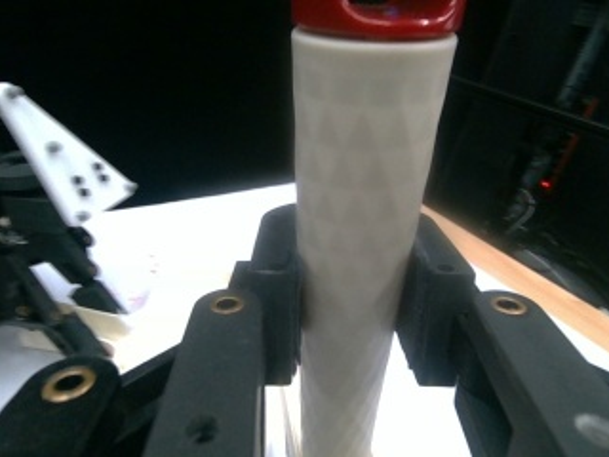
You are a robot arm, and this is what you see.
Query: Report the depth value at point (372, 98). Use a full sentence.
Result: In camera coordinates, point (372, 98) has a depth of 6.2 centimeters.
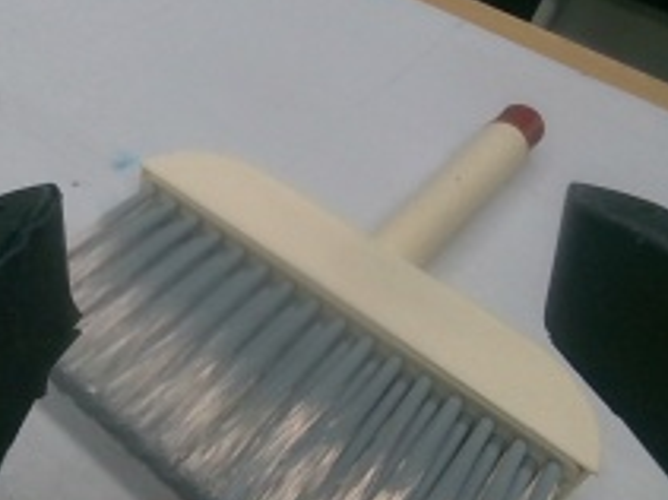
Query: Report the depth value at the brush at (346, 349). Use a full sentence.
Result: In camera coordinates, the brush at (346, 349) has a depth of 20.4 centimeters.
